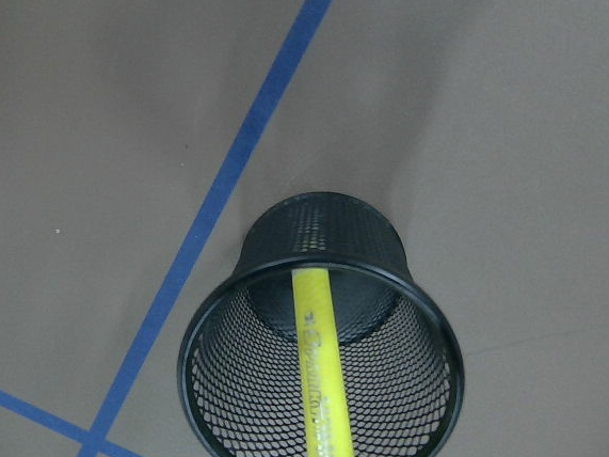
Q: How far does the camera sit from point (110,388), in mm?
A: 269 millimeters
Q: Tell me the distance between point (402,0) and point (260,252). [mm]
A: 120 millimeters
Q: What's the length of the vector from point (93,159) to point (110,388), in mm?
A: 126 millimeters
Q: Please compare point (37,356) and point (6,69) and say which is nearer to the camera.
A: point (6,69)
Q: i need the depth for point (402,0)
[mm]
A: 207 millimeters
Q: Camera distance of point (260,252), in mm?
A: 188 millimeters
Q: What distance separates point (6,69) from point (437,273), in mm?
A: 221 millimeters
